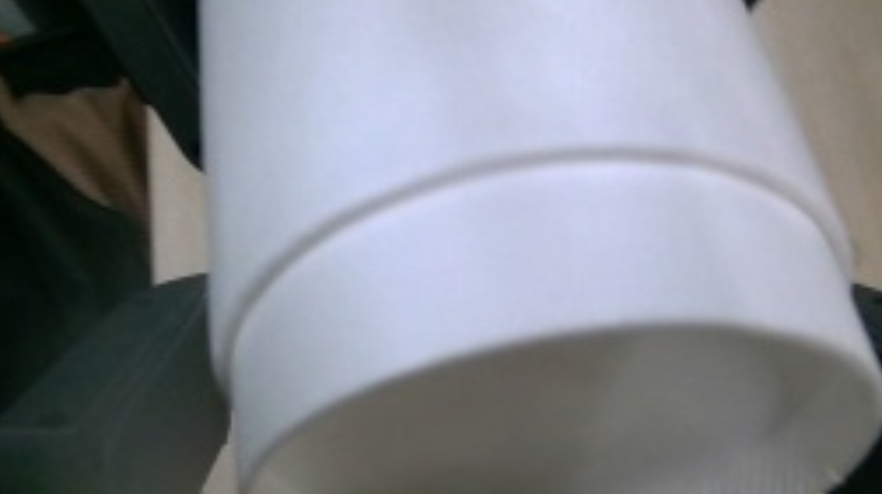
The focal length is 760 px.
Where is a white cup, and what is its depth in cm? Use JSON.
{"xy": [519, 320], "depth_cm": 5.2}
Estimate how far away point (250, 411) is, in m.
0.062
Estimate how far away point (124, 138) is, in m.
0.299
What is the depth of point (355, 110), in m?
0.068
